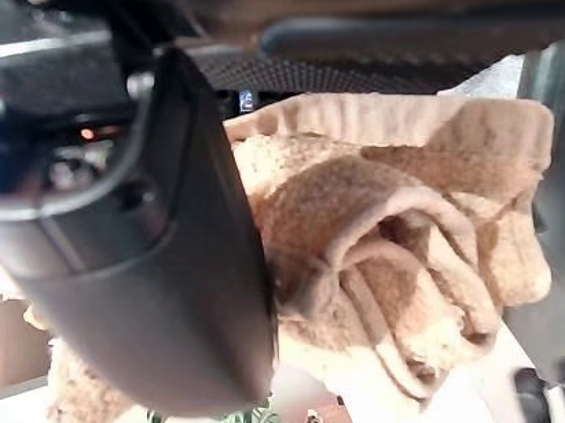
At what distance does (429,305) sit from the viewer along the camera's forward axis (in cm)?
10.4

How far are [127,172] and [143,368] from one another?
0.044 m

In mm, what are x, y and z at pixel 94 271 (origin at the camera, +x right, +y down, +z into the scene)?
(-27, 8, 61)

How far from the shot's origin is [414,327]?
0.353 ft

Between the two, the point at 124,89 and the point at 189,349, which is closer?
the point at 124,89

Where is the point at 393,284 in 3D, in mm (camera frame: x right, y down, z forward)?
(28, 18, 103)

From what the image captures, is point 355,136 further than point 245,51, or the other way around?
point 355,136

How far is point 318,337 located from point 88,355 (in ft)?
0.176

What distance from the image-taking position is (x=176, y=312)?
0.238ft

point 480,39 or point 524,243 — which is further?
point 524,243

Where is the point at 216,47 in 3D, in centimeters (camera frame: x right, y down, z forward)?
(-1.0, -2.5, 6.2)

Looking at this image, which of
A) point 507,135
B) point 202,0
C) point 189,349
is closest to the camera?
point 202,0

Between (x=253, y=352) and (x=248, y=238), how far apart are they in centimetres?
2.7

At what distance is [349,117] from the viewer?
0.371 ft

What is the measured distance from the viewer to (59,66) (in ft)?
0.179

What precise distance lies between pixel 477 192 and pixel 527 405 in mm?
148

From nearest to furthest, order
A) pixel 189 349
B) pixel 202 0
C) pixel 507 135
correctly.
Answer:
pixel 202 0, pixel 189 349, pixel 507 135

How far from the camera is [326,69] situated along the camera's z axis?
0.249ft

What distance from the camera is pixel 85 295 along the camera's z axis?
0.212 ft

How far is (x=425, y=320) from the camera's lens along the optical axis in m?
0.107

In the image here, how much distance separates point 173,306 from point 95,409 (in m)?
0.067

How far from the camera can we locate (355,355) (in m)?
0.110

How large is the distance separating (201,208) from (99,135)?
0.018 meters
